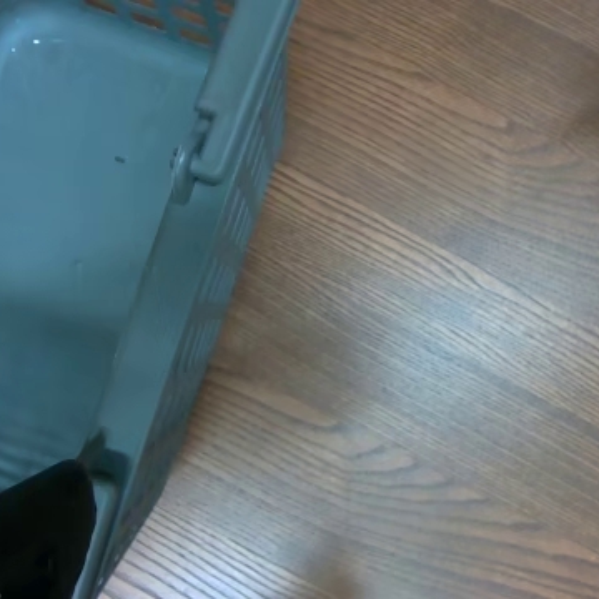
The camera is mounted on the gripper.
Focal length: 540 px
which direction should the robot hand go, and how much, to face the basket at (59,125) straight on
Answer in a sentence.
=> Move 239 mm to the left and 12 mm up.
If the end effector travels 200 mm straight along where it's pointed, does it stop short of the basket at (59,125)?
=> yes
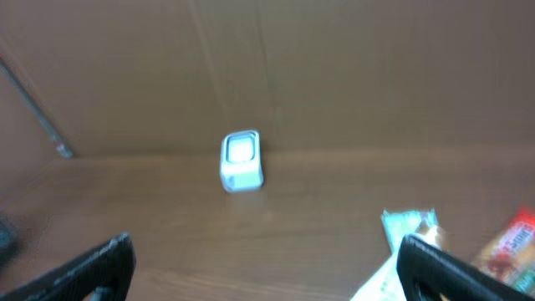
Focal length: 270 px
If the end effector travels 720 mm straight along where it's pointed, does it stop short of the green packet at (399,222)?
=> no
